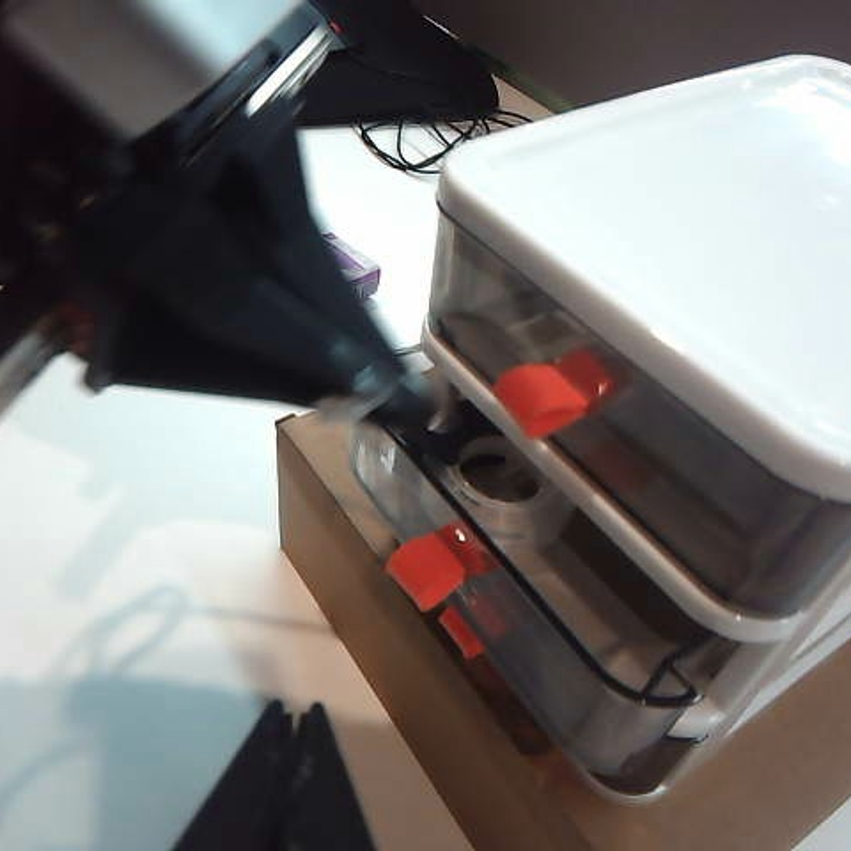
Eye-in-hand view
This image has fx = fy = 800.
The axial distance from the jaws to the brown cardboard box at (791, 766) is 102 millimeters.
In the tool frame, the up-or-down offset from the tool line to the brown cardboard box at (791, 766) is 145 millimeters down.
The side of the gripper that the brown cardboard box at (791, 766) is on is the right.
